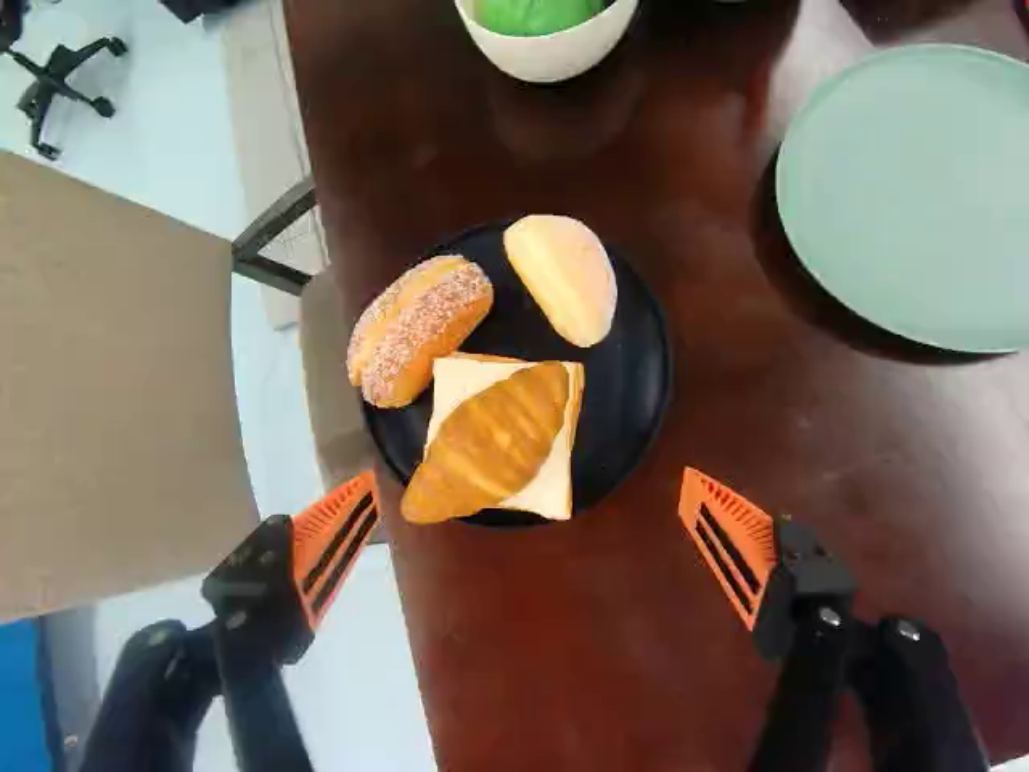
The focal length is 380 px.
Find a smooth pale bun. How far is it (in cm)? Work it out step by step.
Position in the image: (555, 253)
Edges: (531, 216), (608, 331)
Size in the image = sqrt((608 - 531)^2 + (331 - 216)^2) = 138 px
Actual size: about 10.2 cm
Distance from the camera = focal length * actual size / size in the image = 380 * 10.2 / 138 = 28.1 cm
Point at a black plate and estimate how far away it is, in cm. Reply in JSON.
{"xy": [627, 393], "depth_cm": 29.7}
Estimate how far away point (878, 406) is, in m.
0.270
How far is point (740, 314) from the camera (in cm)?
29.8
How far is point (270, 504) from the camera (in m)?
1.132
